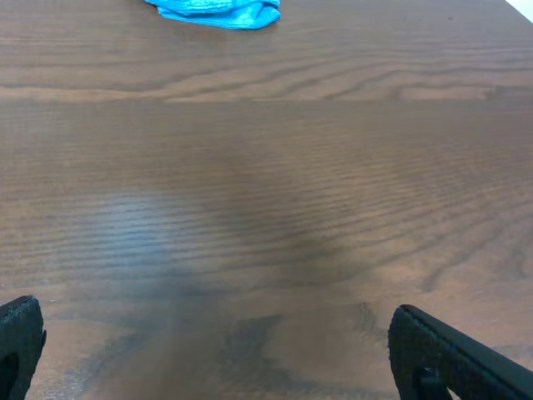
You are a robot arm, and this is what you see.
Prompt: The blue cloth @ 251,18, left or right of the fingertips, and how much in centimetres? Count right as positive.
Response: 3.6

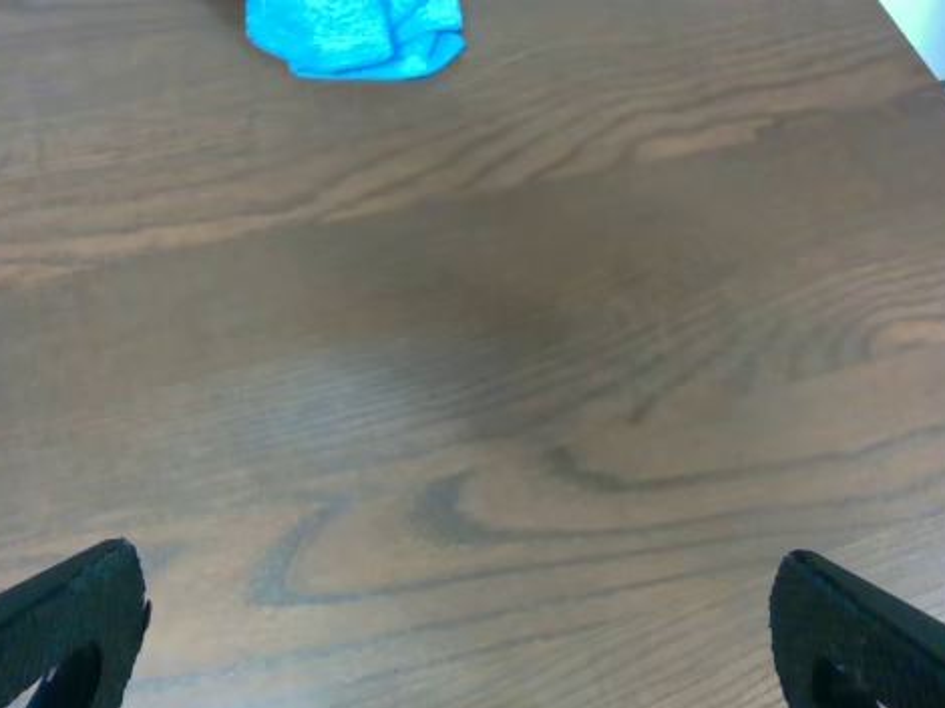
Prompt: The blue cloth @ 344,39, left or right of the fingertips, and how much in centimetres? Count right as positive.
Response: -7.7

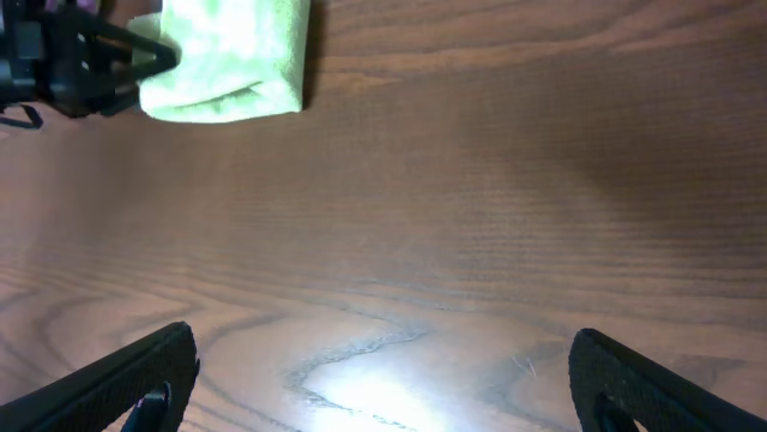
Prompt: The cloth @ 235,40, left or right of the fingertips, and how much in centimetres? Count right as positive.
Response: -11.9

